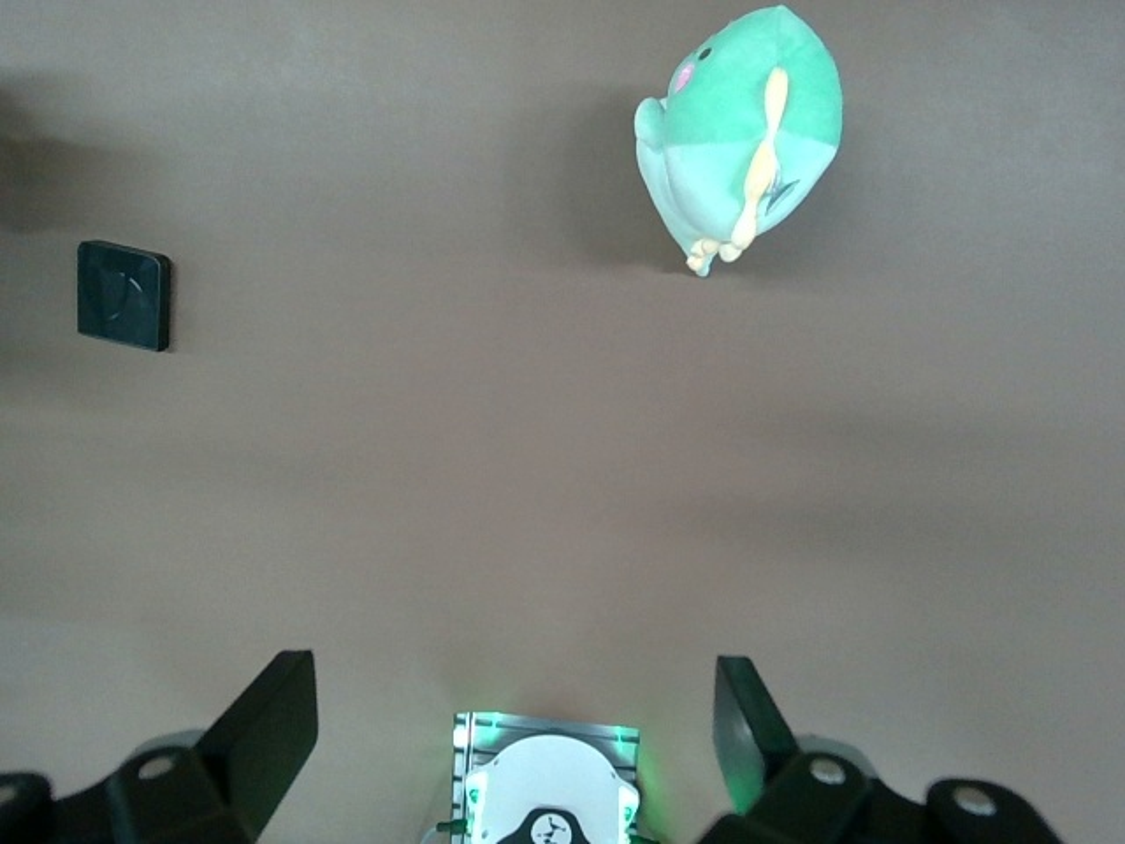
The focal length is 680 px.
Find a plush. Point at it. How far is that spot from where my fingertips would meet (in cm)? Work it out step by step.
Where the fingertips would meet: at (522, 672), depth: about 16.4 cm
Plush: at (740, 139), depth: about 37.2 cm
Ahead = object depth - fingertip depth = 37.2 - 16.4 = 20.8 cm
Right of the fingertips: about 10.6 cm
Down from the fingertips: about -21.6 cm
Distance = sqrt(ahead^2 + right^2 + down^2) = sqrt(20.8^2 + 10.6^2 + (-21.6)^2) = 31.8 cm
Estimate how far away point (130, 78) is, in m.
0.55
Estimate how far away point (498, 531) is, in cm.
65.0
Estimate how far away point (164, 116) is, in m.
0.55
